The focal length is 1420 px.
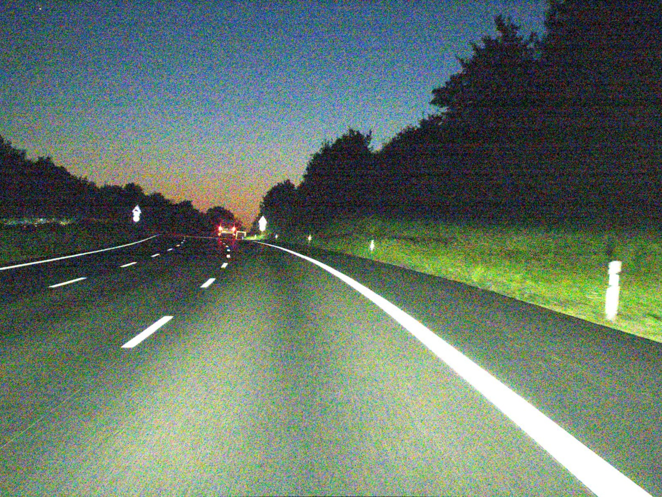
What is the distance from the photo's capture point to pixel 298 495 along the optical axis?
816 cm

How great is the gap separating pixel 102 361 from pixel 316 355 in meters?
2.52

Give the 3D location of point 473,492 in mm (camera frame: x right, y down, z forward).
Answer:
(840, 1420, 8327)

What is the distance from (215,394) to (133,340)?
6.03 meters

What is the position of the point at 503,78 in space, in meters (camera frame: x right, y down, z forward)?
(9.32, -9.12, 76.68)

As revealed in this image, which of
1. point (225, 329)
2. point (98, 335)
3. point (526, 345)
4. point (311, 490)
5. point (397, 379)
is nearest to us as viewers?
point (311, 490)

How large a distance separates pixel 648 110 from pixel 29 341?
2294 cm

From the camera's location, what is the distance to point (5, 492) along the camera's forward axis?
8.17 meters

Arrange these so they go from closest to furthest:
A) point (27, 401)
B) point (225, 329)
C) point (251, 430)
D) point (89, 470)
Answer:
point (89, 470) < point (251, 430) < point (27, 401) < point (225, 329)

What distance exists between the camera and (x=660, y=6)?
164 feet

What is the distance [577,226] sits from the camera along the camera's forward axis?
41.7 m

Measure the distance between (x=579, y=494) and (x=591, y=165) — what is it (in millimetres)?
38252

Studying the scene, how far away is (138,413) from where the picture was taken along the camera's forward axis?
454 inches

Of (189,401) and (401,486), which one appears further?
(189,401)

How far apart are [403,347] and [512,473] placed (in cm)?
922

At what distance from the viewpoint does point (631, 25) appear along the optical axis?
49.9 metres

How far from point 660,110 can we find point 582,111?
17265 mm

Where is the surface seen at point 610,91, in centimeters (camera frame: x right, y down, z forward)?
(1002, -558, 5076)

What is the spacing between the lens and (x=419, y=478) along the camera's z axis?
861 centimetres

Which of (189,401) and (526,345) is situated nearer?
(189,401)

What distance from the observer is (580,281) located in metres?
29.3

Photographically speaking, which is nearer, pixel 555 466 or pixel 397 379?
pixel 555 466

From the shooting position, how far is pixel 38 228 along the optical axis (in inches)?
2728
